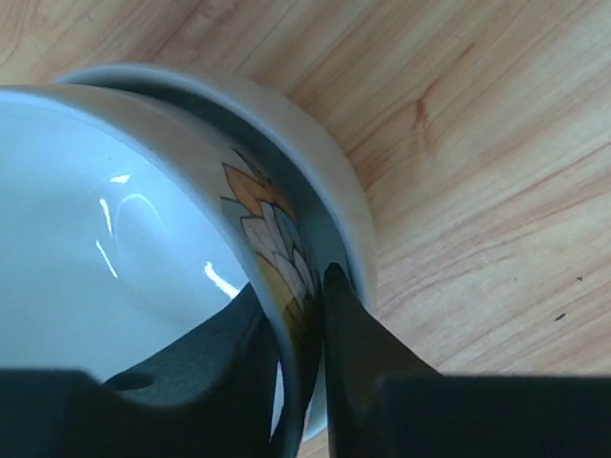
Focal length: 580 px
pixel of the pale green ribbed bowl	no pale green ribbed bowl in this image
white bowl position in the image	column 31, row 216
